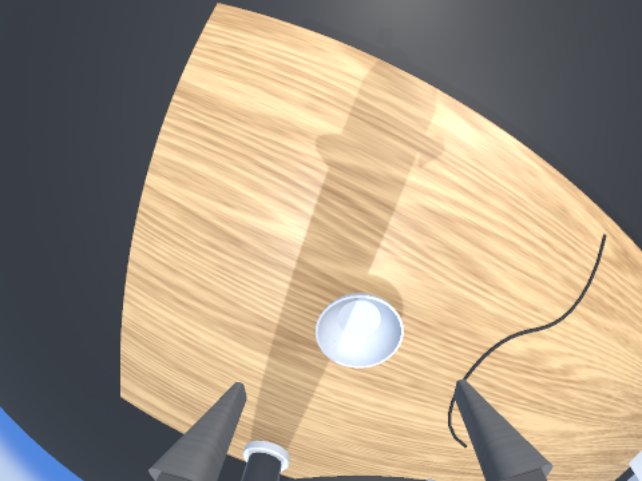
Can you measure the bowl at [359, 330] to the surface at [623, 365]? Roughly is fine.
~23 inches.

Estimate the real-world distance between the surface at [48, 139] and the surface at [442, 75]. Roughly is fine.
~68 inches.

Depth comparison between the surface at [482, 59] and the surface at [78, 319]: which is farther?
The surface at [78, 319].

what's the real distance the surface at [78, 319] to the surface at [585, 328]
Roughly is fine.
~81 inches.

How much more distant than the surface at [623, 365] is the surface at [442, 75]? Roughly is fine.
~19 inches.

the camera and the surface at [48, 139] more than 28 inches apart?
Yes.

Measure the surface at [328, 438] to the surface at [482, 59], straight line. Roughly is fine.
~45 inches.

